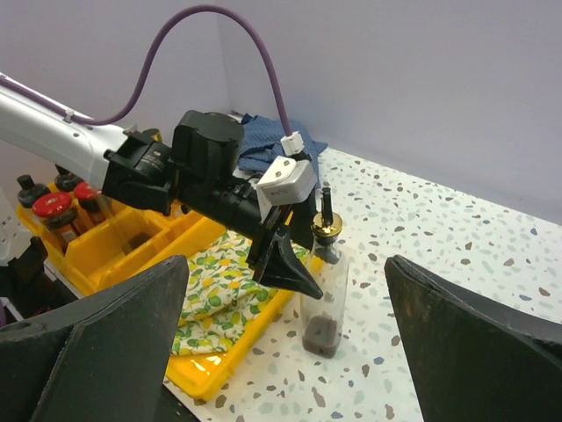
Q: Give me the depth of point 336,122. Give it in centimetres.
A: Approximately 96.9 centimetres.
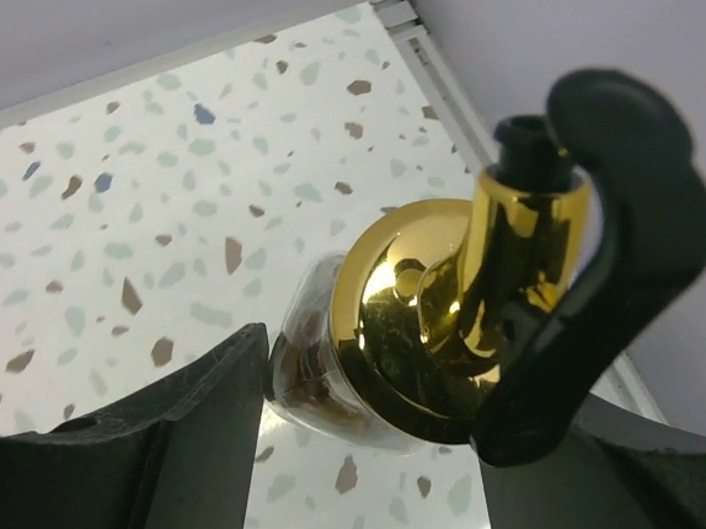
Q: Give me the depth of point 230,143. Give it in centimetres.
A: Approximately 37.2 centimetres.
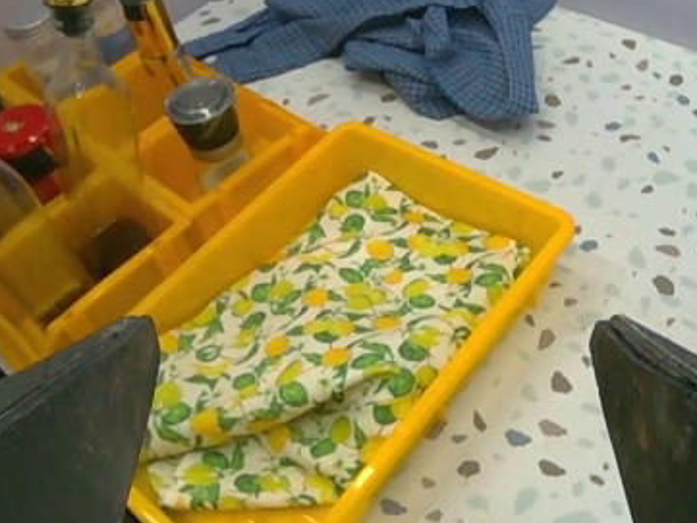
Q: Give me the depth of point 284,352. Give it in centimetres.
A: Approximately 57.4 centimetres.
